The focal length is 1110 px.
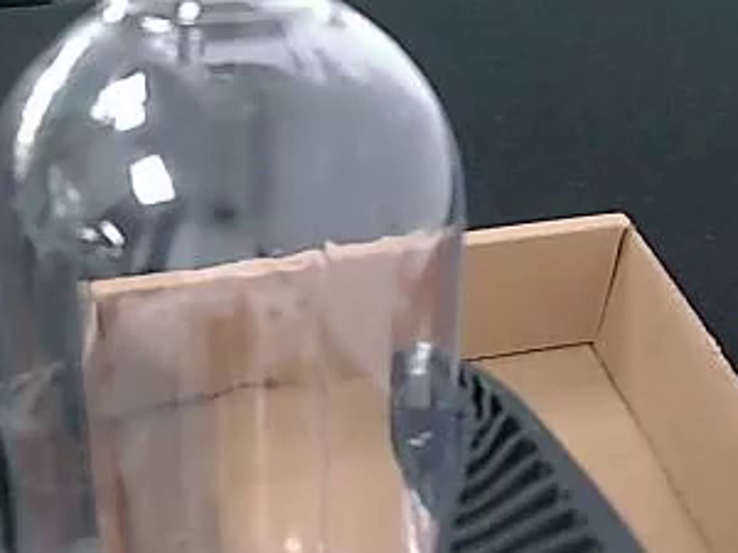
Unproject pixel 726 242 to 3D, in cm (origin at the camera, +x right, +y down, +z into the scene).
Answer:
(11.5, -1.2, 37.3)

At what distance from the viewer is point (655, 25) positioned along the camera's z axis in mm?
450

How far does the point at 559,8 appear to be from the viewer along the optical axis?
45.6 centimetres

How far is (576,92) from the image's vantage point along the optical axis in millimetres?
420

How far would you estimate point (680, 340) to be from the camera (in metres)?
0.292

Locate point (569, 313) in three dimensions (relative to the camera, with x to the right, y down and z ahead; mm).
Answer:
(56, 10, 323)

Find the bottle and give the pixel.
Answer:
(222, 222)

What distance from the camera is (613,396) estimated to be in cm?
32.4

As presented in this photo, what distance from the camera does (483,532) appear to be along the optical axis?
10.2 centimetres

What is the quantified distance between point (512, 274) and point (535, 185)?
0.087 meters

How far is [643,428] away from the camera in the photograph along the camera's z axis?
316 mm

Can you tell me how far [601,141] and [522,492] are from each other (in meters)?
0.313

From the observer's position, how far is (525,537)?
100 mm

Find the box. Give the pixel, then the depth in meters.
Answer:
[736,465], 0.278 meters
